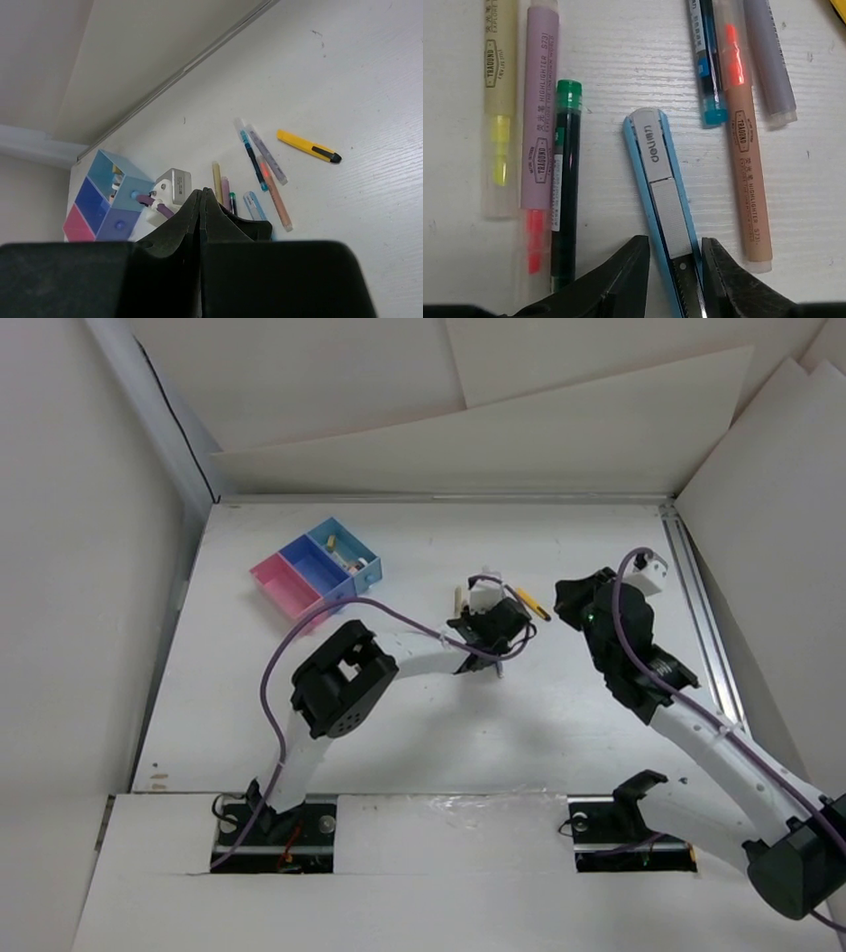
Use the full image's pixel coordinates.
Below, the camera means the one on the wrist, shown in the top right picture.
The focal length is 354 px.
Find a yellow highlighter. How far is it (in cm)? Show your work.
Location: (499, 92)
Opposite edges: (483, 101), (516, 101)
Size in the image = 516 - 483 = 33 px
Physical size ≈ 1.2 cm
Distance from the camera = focal length * physical size / size in the image = 354 * 1.2 / 33 = 12.9 cm
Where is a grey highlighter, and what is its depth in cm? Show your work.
Location: (770, 56)
Opposite edges: (752, 58), (781, 50)
Size in the image = sqrt((781 - 752)^2 + (58 - 50)^2) = 30 px
Physical size ≈ 1.2 cm
Distance from the camera = focal length * physical size / size in the image = 354 * 1.2 / 30 = 14.2 cm
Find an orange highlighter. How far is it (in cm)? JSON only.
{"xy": [743, 138], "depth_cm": 14.6}
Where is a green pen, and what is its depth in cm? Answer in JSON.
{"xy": [565, 182], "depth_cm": 13.7}
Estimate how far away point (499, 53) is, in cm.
13.1
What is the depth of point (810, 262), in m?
0.17
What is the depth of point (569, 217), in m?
0.14
